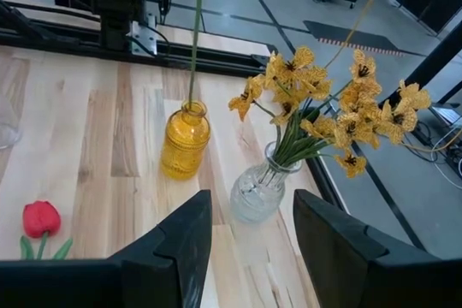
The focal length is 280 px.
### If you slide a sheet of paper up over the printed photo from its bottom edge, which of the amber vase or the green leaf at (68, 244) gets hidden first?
the green leaf

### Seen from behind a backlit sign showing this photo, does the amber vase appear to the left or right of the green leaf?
left

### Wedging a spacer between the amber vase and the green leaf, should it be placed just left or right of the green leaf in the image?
right

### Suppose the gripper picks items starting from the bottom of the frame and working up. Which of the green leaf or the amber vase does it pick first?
the green leaf

